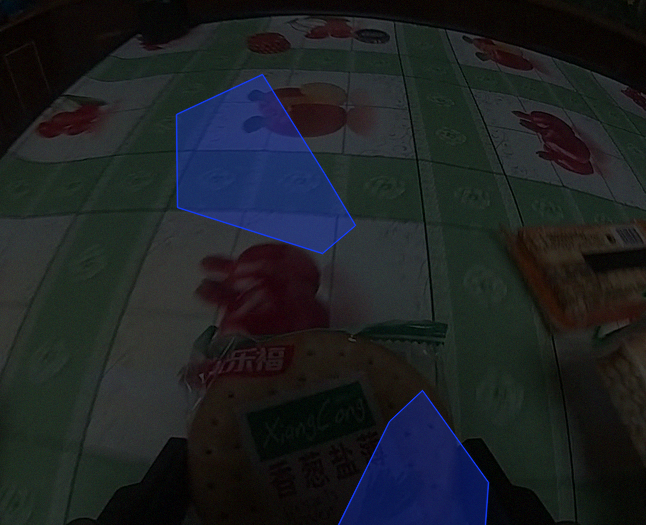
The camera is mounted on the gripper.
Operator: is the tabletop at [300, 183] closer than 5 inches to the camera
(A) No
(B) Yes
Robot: (A) No
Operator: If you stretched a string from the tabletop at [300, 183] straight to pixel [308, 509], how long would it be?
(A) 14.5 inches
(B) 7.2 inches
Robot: (B) 7.2 inches
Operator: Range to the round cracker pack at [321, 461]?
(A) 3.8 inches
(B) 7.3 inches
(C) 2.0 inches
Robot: (A) 3.8 inches
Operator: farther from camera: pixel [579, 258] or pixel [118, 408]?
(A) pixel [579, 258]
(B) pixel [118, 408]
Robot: (A) pixel [579, 258]
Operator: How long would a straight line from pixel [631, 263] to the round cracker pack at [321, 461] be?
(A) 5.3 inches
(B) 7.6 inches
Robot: (B) 7.6 inches
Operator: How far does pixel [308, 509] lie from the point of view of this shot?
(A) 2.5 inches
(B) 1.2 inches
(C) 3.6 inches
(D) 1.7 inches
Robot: (C) 3.6 inches
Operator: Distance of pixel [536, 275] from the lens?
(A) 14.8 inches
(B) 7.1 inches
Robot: (B) 7.1 inches
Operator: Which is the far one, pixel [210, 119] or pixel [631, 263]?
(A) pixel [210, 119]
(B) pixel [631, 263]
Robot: (A) pixel [210, 119]
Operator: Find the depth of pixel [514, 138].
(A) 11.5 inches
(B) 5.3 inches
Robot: (A) 11.5 inches
